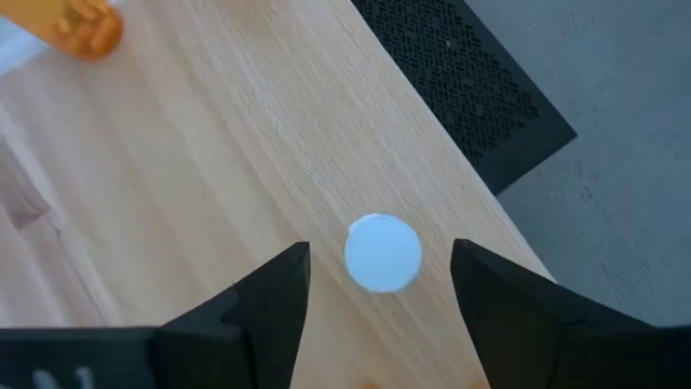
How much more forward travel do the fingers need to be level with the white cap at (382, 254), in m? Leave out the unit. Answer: 0.008
